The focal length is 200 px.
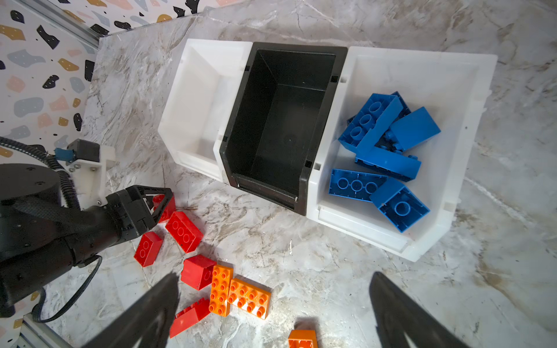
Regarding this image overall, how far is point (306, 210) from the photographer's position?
23.7cm

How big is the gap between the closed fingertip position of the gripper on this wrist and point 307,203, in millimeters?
139

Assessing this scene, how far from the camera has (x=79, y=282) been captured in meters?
0.45

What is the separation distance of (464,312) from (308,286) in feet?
0.54

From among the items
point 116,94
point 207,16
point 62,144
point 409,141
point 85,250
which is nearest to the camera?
point 409,141

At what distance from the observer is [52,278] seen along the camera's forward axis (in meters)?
0.21

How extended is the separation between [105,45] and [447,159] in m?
0.78

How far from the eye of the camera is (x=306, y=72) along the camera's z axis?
0.850 ft

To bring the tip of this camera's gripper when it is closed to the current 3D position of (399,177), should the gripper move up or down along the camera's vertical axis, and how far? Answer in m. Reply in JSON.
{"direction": "up", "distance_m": 0.045}

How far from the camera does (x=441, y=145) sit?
0.19 m

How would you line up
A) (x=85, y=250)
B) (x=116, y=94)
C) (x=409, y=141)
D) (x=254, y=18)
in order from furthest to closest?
(x=116, y=94)
(x=254, y=18)
(x=85, y=250)
(x=409, y=141)

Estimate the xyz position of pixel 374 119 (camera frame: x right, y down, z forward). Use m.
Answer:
(0.109, -0.054, 0.214)

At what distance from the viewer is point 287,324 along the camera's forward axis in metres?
0.27

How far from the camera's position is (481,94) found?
161 millimetres

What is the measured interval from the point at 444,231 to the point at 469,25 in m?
0.24

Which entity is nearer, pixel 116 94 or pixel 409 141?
pixel 409 141

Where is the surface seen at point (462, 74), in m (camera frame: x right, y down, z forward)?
(0.169, -0.083, 0.175)

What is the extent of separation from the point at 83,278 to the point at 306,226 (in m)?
0.53

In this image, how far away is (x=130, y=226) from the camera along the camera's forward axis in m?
0.27

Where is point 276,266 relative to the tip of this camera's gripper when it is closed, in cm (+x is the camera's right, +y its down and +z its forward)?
(0.4, 7.7, 18.9)

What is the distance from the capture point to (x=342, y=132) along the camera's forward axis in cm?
24.1

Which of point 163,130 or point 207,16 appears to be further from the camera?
point 207,16

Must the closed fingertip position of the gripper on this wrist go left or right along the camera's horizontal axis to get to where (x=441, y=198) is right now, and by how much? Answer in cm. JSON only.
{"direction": "right", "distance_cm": 14.1}

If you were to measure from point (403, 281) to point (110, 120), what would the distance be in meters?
0.66

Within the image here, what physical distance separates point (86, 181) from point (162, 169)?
12.9 cm

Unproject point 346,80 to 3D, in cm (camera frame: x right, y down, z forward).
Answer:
(7.4, -8.9, 20.1)

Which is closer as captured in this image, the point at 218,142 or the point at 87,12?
the point at 218,142
